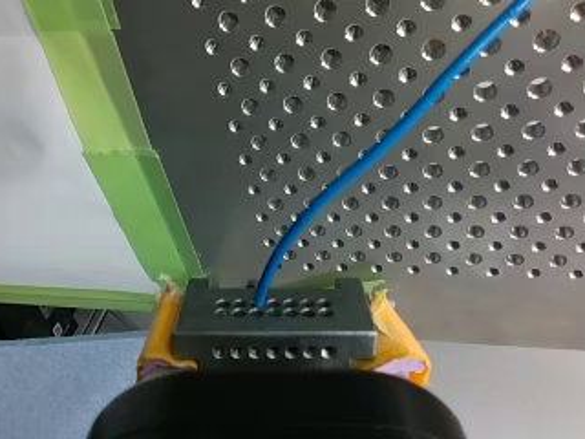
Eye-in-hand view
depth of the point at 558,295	12.1 inches
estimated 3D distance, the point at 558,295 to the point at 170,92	9.1 inches
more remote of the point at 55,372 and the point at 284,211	the point at 55,372
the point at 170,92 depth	10.2 inches
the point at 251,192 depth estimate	11.7 inches
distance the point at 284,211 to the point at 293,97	2.8 inches
